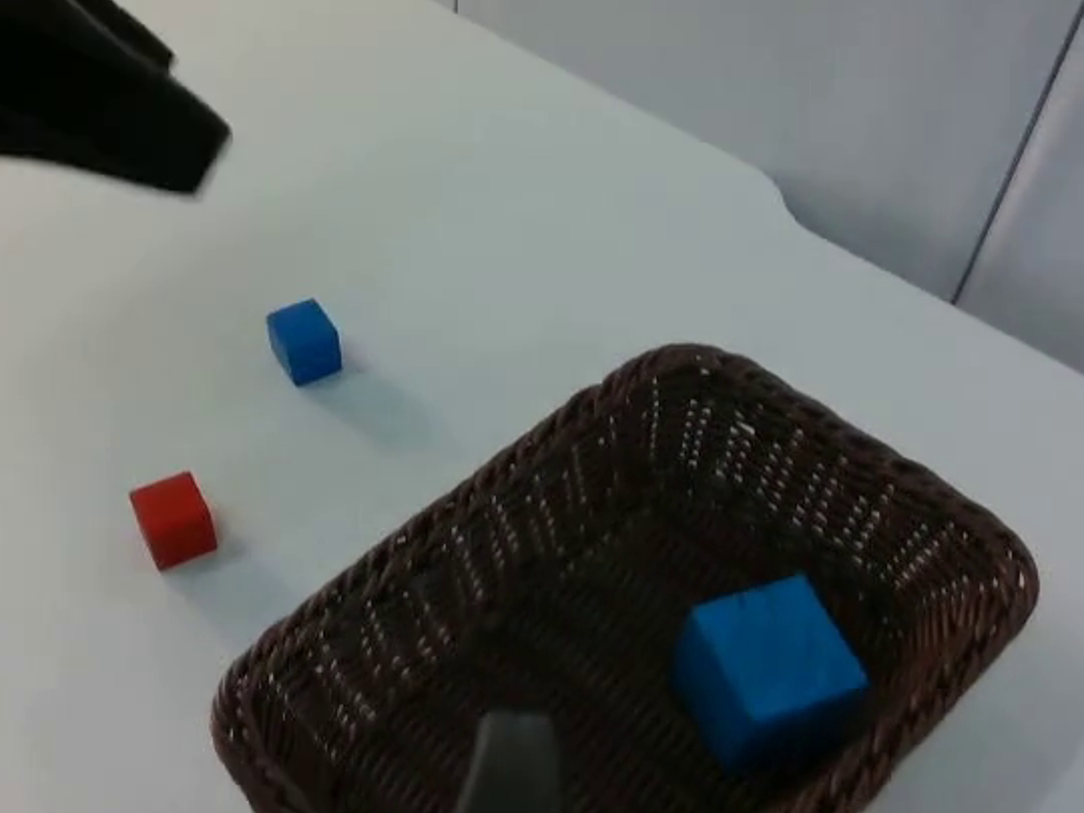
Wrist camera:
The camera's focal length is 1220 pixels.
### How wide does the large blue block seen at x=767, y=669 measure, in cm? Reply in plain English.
The breadth of the large blue block seen at x=767, y=669 is about 6.9cm.

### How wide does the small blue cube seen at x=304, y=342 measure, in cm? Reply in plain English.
The breadth of the small blue cube seen at x=304, y=342 is about 3.3cm.

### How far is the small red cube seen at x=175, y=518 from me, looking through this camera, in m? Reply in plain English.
The distance between the lens and the small red cube seen at x=175, y=518 is 0.545m.

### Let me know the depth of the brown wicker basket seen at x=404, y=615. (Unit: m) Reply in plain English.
The range from the camera to the brown wicker basket seen at x=404, y=615 is 0.491m.

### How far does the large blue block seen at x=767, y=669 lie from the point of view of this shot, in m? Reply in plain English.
The distance from the camera to the large blue block seen at x=767, y=669 is 0.453m.

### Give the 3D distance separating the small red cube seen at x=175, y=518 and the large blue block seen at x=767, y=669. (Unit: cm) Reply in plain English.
The real-world distance between the small red cube seen at x=175, y=518 and the large blue block seen at x=767, y=669 is approximately 26.0cm.

